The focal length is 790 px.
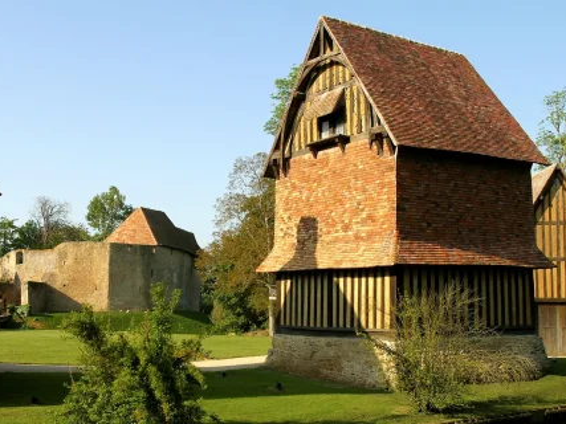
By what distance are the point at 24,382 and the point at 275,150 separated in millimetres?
8614

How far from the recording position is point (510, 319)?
58.1ft

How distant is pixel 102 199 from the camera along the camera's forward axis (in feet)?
241

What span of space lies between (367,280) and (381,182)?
2.12 m

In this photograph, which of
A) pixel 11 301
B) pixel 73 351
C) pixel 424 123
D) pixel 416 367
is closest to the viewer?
pixel 416 367

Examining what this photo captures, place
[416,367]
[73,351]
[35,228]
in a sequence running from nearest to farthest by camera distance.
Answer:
[416,367] < [73,351] < [35,228]

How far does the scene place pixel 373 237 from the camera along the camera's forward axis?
55.4ft

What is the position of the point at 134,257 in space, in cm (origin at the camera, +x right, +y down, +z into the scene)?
(-810, 250, 4267)

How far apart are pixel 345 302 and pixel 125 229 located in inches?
1222

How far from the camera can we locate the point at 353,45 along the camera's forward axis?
60.8ft

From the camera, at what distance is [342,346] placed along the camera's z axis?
17.2 metres

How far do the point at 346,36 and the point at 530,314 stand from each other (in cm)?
769

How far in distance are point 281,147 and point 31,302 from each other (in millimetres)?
24393

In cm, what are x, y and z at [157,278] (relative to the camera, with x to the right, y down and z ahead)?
(-706, 375, 4388)

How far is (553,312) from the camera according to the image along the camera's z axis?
24.1 metres

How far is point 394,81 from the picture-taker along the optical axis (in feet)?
60.1

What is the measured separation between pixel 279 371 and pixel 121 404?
30.2ft

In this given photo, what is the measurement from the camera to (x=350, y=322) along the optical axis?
17180 mm

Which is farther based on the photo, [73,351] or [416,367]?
[73,351]

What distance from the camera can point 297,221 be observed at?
1933 centimetres

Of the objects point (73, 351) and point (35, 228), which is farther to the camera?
point (35, 228)

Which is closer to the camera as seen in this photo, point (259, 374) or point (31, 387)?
point (31, 387)

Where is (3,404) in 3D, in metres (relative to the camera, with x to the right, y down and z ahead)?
(-4.68, 3.23, 12.98)
